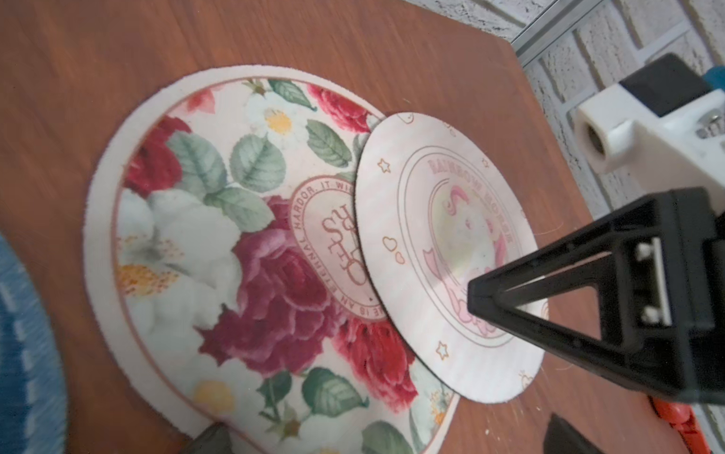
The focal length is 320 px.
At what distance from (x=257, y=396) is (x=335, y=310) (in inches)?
1.63

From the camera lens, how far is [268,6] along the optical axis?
7.11 inches

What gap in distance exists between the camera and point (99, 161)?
0.363ft

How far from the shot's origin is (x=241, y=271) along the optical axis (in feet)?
0.396

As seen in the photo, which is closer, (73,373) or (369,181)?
(73,373)

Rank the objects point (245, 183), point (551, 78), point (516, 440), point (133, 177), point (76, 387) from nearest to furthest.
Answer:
point (76, 387) < point (133, 177) < point (245, 183) < point (516, 440) < point (551, 78)

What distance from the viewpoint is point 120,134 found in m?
0.117

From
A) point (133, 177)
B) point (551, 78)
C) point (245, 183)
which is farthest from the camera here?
point (551, 78)

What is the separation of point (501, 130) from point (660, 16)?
27.4 centimetres

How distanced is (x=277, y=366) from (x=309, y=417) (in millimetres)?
21

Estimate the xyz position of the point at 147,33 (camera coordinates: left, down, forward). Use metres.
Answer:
(0.083, -0.070, 0.137)

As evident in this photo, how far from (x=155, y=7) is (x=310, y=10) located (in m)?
0.086

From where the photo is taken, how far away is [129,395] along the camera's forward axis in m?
0.092

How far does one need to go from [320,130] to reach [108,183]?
0.089m

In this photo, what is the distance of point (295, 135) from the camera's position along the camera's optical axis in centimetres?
15.7

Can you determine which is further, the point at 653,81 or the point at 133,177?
the point at 653,81

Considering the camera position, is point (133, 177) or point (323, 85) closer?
point (133, 177)

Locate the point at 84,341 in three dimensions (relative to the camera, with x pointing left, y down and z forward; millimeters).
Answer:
(75, 29, 92)

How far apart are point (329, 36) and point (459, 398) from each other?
0.206 metres

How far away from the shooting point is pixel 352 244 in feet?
0.500

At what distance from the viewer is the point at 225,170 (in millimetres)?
132

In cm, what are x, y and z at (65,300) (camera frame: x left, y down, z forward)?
(8.0, 1.9, 9.3)

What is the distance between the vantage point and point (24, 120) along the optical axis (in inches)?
4.13
